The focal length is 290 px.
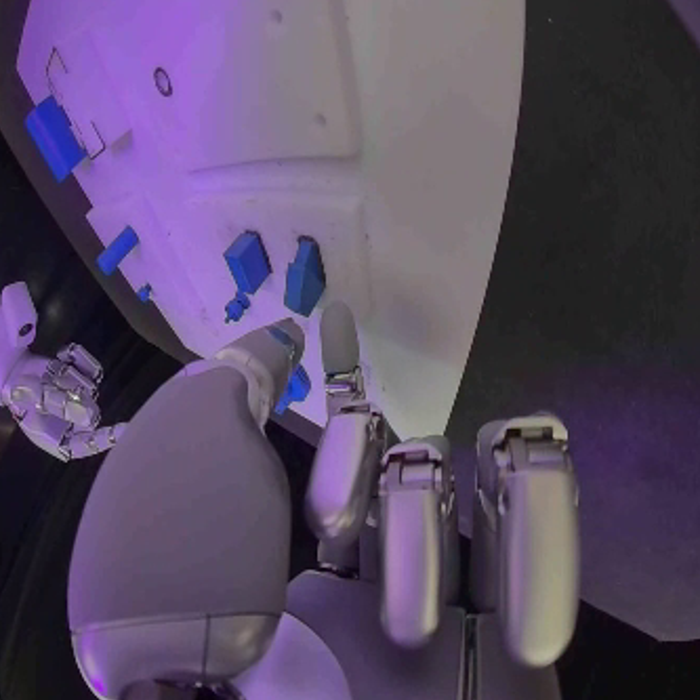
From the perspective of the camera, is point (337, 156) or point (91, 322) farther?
point (91, 322)

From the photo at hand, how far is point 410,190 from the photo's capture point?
3.94 inches

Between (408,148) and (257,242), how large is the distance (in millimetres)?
83

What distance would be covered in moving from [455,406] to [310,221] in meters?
0.115

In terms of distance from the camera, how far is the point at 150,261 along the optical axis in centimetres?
21.7

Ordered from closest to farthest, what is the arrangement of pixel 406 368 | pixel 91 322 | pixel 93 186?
pixel 406 368 < pixel 93 186 < pixel 91 322

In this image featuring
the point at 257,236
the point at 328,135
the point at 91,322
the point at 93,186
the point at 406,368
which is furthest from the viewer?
the point at 91,322

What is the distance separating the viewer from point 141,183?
0.167 m

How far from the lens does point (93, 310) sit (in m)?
0.657

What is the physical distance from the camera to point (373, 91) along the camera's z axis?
0.083 m

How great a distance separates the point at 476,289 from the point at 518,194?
36 millimetres

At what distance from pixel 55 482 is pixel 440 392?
1.120 metres

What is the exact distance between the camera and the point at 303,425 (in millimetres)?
331

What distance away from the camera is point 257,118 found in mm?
98

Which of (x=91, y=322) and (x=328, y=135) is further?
(x=91, y=322)

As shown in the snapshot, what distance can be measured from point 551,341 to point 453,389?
0.199ft

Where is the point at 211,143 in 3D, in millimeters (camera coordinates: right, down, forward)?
(-61, -80, 114)

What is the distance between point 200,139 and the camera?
0.377 feet

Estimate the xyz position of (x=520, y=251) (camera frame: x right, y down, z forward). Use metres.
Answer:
(0.062, -0.030, 0.095)

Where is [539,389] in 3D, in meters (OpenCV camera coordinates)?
(0.093, 0.012, 0.126)

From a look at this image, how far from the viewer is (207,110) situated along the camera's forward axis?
10.3 centimetres

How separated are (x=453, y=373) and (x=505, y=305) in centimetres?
4.6

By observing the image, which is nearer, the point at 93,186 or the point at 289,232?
the point at 289,232
